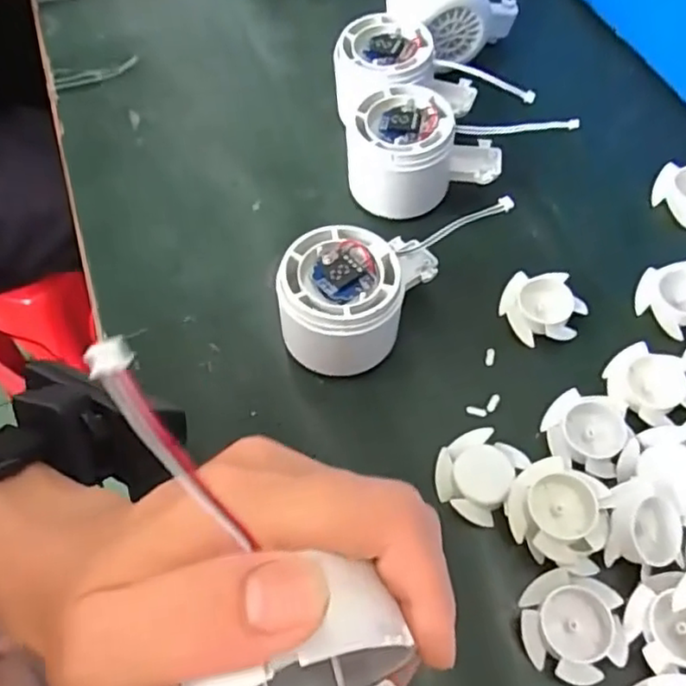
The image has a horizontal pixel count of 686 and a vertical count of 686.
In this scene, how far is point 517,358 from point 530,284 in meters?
0.040

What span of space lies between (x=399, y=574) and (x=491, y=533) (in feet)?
0.495

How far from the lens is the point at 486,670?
26.4 centimetres

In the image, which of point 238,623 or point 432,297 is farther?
point 432,297

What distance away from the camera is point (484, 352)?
0.329 meters

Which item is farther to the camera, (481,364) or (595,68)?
(595,68)

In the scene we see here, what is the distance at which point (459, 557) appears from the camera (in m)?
0.285

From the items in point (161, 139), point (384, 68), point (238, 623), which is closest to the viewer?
point (238, 623)

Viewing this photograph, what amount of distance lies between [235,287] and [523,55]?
0.880 ft

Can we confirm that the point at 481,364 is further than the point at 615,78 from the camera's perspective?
No

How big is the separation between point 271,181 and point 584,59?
23.2 centimetres

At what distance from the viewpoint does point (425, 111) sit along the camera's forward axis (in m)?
0.353

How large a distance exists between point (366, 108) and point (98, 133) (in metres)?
0.185

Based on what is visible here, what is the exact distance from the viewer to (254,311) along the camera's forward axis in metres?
0.338

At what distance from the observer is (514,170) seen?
377mm

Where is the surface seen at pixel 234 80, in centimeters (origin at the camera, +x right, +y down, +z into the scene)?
(-7.5, -18.0, 44.3)

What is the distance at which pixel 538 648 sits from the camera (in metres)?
0.259

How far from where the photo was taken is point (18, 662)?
352mm

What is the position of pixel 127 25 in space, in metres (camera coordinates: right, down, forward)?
(-0.159, -0.235, 0.477)

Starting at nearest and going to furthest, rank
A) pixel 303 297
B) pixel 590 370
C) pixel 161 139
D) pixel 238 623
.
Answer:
pixel 238 623 → pixel 303 297 → pixel 590 370 → pixel 161 139

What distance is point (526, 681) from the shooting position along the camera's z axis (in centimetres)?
25.8

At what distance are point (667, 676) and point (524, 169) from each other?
0.265 metres

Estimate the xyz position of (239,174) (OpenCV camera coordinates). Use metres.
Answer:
(-0.063, -0.102, 0.393)
